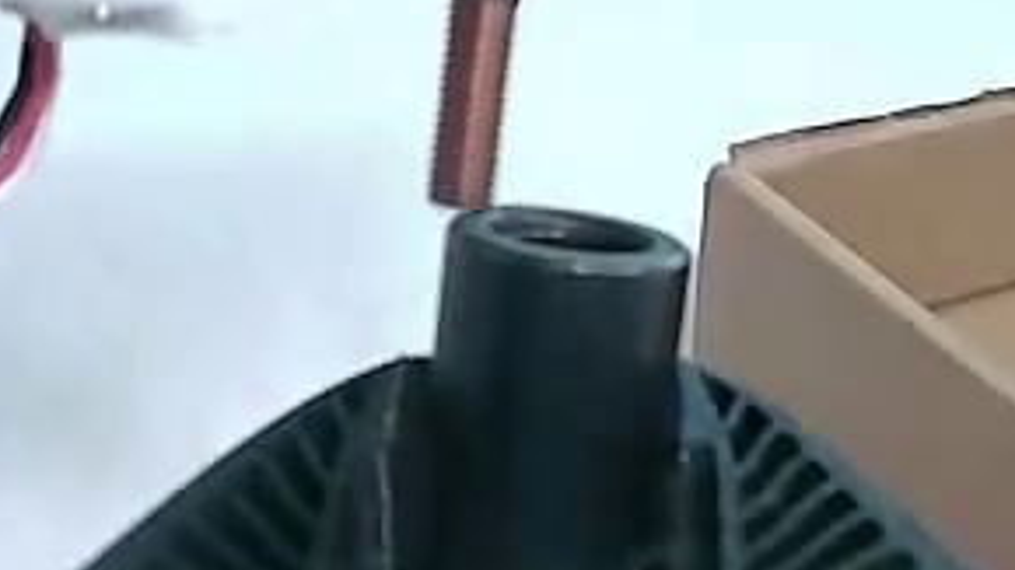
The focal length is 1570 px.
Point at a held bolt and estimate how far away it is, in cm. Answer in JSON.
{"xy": [481, 50], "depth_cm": 20.0}
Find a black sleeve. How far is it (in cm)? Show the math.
Location: (526, 449)
Endpoints: (395, 446), (672, 483)
Apparent size = √((672 − 395)² + (483 − 446)²) = 279 px
Actual size ≈ 2.2 cm
Depth = focal length × actual size / apparent size = 1570 × 2.2 / 279 = 12.4 cm
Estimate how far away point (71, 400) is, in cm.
26.4
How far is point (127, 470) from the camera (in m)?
0.25
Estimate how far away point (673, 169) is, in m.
0.35
